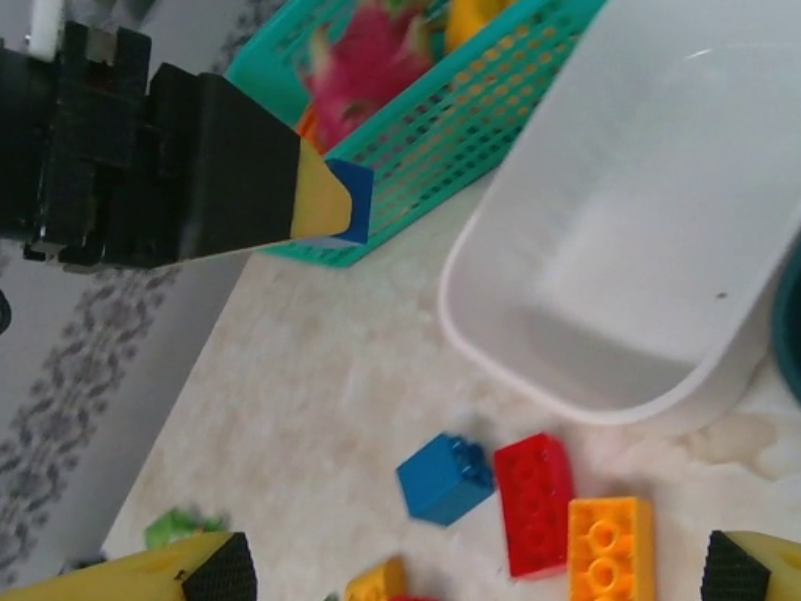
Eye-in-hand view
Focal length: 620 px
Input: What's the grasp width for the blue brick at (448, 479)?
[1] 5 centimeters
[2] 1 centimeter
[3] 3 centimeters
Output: 1
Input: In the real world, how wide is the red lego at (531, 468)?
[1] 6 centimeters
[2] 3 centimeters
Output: 2
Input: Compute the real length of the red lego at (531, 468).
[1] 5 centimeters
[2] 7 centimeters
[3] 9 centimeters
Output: 2
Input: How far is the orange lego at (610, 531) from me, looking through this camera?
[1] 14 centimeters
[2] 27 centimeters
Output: 2
